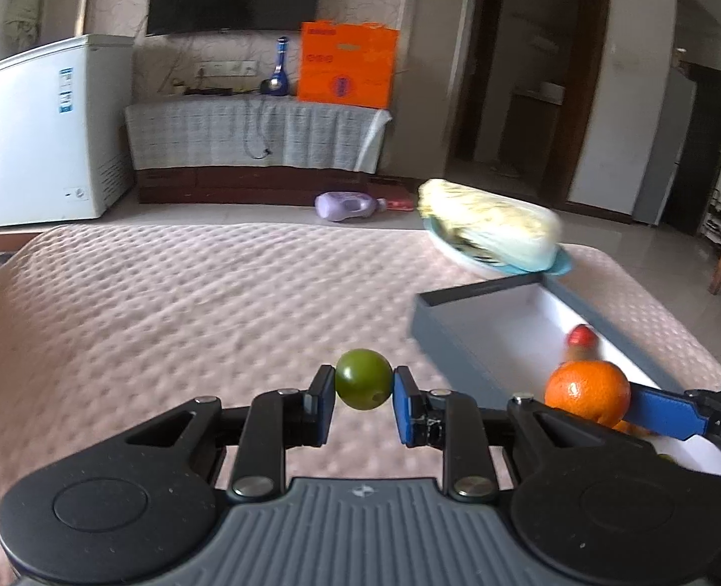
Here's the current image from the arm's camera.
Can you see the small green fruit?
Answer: yes
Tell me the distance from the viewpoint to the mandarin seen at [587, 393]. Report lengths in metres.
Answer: 0.13 m
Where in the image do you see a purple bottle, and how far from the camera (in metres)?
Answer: [348, 207], 1.65 m
